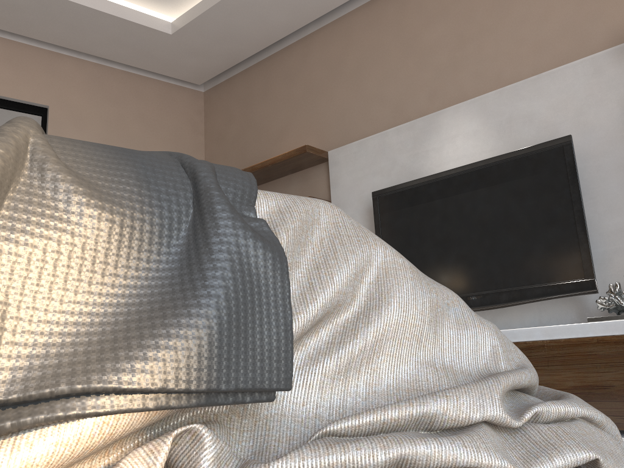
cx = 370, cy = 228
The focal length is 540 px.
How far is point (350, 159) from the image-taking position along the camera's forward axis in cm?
328

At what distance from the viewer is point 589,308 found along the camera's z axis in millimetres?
2337

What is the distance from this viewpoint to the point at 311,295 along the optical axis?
54 centimetres

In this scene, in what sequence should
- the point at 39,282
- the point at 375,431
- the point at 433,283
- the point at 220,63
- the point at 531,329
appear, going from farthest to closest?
the point at 220,63
the point at 531,329
the point at 433,283
the point at 375,431
the point at 39,282

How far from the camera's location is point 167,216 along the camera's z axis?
478mm

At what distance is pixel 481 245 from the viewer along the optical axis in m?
2.53

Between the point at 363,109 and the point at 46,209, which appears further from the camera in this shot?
the point at 363,109

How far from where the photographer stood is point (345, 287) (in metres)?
0.57

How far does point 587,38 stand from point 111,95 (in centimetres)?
320

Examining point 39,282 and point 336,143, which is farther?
point 336,143

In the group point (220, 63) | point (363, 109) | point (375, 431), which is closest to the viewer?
point (375, 431)

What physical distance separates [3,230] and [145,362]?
0.13 metres

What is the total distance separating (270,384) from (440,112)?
2628 millimetres

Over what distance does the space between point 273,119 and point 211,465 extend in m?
3.60

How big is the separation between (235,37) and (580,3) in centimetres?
224

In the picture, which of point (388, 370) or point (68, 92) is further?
point (68, 92)

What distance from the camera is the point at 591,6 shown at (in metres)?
2.54

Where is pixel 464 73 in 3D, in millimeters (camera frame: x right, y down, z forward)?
(508, -845, 2918)

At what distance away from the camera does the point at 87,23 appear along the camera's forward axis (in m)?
3.41

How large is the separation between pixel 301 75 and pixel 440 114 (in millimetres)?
1242

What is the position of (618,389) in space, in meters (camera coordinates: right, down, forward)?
(0.86, 0.56, 1.86)

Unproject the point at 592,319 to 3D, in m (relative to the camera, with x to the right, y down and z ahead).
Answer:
(0.82, 0.33, 1.99)

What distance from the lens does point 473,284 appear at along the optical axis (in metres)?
2.54
